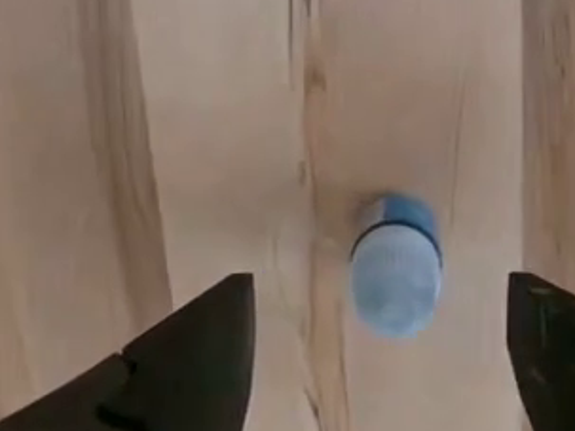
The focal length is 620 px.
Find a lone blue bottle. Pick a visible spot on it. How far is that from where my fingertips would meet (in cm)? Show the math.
Where the fingertips would meet: at (388, 297), depth ~ 10.9 cm
Lone blue bottle: at (393, 261), depth ~ 11.4 cm
Ahead = object depth - fingertip depth = 11.4 - 10.9 = 0.5 cm
Right of the fingertips ~ 0.1 cm
Down from the fingertips ~ -0.6 cm
Total distance = sqrt(ahead**2 + right**2 + down**2) = sqrt(0.5**2 + 0.1**2 + (-0.6)**2) = 0.8 cm
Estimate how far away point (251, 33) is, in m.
0.138
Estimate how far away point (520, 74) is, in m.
0.133
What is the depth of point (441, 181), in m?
0.140
